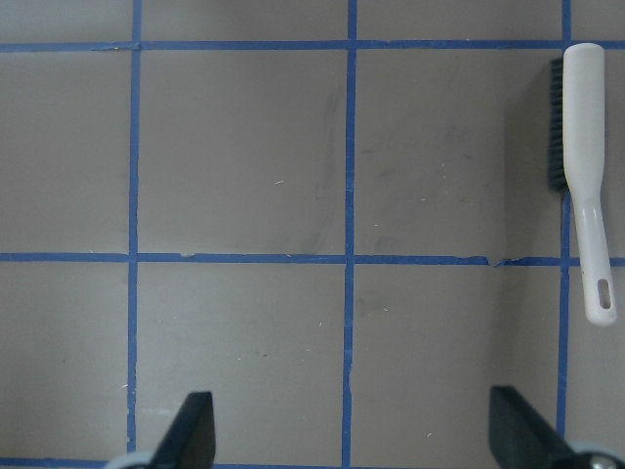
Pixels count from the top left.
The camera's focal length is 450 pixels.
the spot at (139,103) depth from viewpoint: 50.3 centimetres
Distance (the spot at (365,71), the spot at (408,219)): 16.8 centimetres
depth to the spot at (365,71): 49.5 centimetres
direct distance the spot at (156,414)–the spot at (340,154): 35.6 centimetres
